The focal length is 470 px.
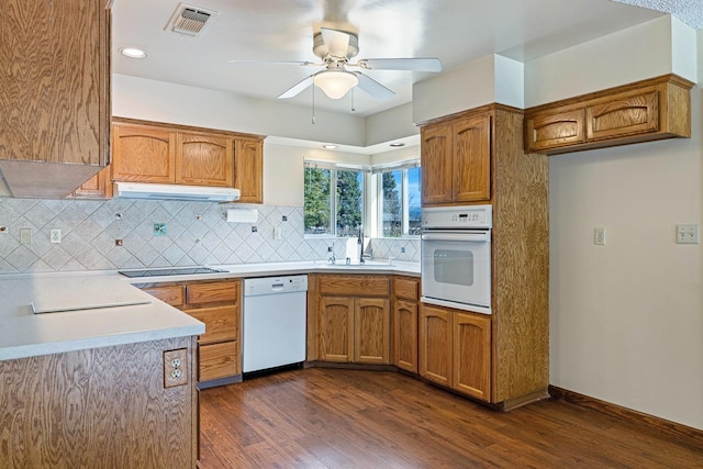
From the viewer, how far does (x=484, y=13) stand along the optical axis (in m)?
2.46

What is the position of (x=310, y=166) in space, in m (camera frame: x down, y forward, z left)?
(-0.70, 4.81, 0.42)

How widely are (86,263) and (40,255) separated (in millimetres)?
300

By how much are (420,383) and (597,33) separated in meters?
2.67

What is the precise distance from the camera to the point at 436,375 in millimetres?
3500

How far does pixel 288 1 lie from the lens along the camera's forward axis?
2.32 m

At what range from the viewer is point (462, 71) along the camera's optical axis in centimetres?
328

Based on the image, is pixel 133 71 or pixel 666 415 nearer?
pixel 666 415

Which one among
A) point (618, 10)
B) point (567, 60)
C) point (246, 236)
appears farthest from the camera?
point (246, 236)

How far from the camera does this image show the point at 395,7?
236cm

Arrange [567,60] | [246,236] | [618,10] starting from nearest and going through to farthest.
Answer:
[618,10]
[567,60]
[246,236]

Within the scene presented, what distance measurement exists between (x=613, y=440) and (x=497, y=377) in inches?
28.1

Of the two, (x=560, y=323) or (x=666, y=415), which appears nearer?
(x=666, y=415)

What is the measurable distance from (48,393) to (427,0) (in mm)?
2259

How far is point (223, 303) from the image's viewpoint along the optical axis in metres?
3.61

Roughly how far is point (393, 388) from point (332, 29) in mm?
2535

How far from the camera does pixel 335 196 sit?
500 cm

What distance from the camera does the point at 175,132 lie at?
368 centimetres

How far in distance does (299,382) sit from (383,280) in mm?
1067

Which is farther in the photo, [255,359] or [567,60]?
[255,359]

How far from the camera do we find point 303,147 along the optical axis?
4691 millimetres

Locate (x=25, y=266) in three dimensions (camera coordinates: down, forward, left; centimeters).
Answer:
(23, 335, 233)

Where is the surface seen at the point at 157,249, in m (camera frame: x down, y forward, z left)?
(0.13, 3.86, 1.60)
